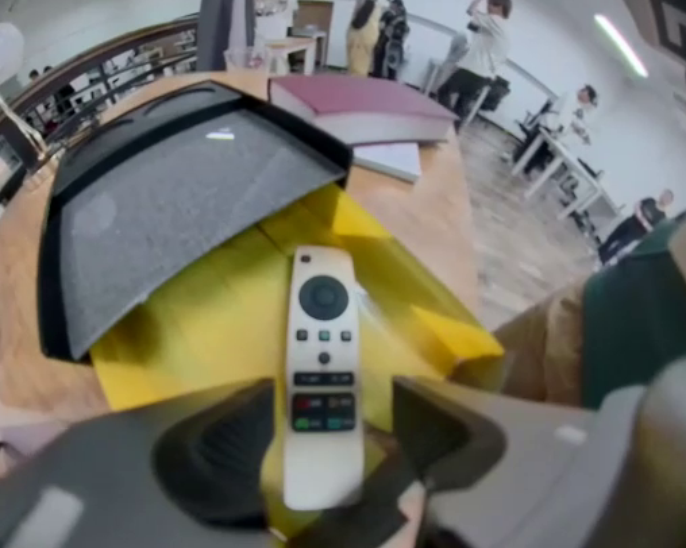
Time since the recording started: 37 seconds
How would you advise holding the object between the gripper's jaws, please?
Gently by its sides, avoiding the buttons.
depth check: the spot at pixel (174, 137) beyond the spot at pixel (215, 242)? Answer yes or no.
yes
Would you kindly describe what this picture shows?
A gripper's two dark jaws are on either side of a white remote control above an open yellow box with a dark lid, on a wooden table in a room with several people in the background.
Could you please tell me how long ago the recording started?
37 seconds ago.
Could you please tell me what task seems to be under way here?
The gripper seems to be picking up a remote or placing it in an open box.
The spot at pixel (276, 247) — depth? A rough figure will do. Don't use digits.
seventeen centimetres
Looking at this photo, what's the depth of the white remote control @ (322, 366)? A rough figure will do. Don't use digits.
twelve centimetres
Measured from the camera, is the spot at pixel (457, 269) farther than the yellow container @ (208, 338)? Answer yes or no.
yes
